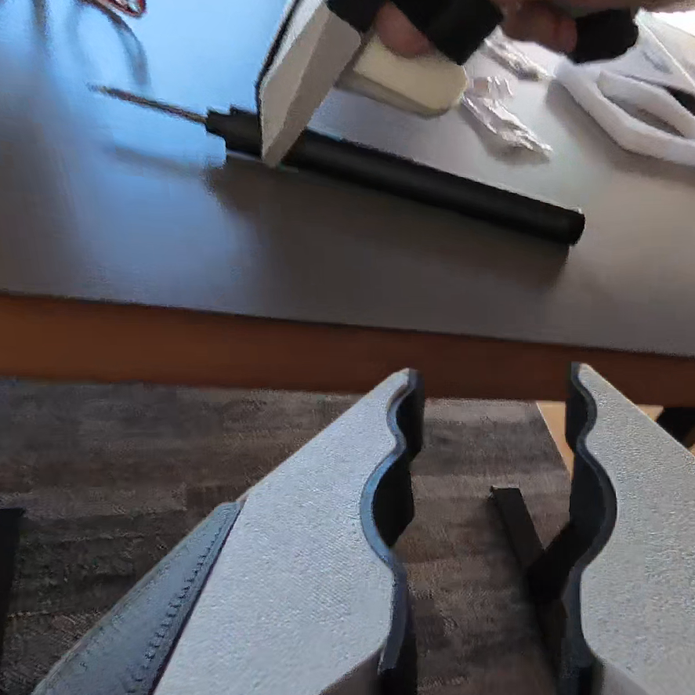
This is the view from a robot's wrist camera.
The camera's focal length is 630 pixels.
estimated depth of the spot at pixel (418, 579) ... 1.238 m.
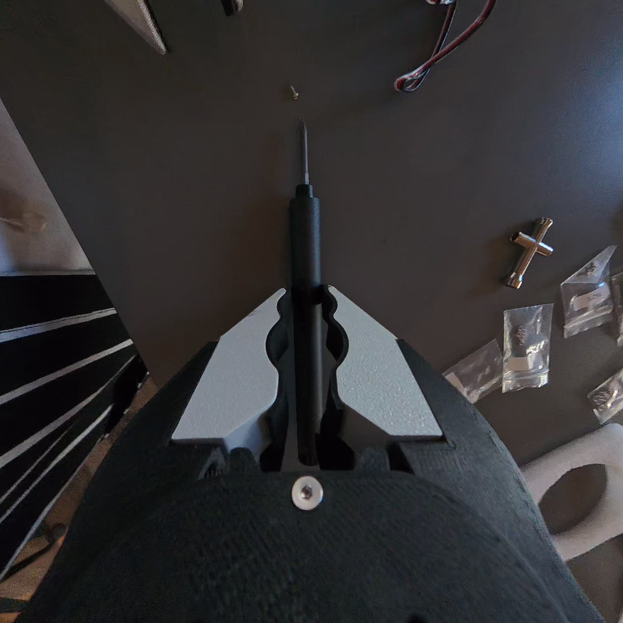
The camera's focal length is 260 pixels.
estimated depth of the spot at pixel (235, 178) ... 0.139 m.
